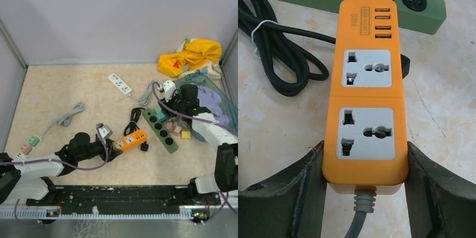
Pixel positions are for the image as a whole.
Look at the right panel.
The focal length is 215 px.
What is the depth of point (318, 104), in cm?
23.5
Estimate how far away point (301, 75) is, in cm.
21.5
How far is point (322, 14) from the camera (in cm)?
28.0
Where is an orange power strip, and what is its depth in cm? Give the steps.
Position in the image: (365, 99)
Opposite edges: (330, 97), (403, 97)
Apparent span = 403 − 330 = 73 px
Real span ≈ 4.8 cm
Distance from the camera = focal length × real span / apparent span = 215 × 4.8 / 73 = 14.1 cm
